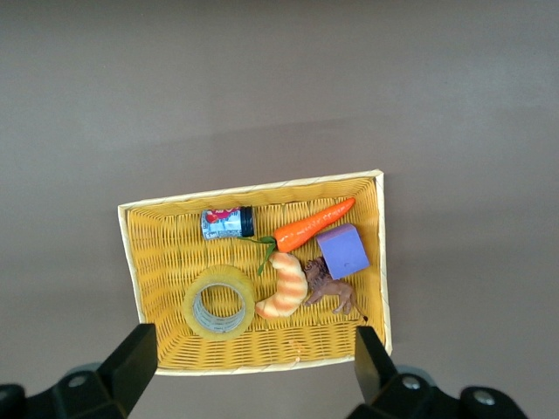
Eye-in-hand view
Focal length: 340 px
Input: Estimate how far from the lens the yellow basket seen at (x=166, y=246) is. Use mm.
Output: 558 mm or so.
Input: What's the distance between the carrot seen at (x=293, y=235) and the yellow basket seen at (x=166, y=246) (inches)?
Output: That's roughly 8 in.
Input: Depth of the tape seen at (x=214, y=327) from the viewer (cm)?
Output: Depth: 54 cm.
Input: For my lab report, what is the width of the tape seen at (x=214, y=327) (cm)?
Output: 11 cm wide.
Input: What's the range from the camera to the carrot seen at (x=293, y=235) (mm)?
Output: Around 524 mm.
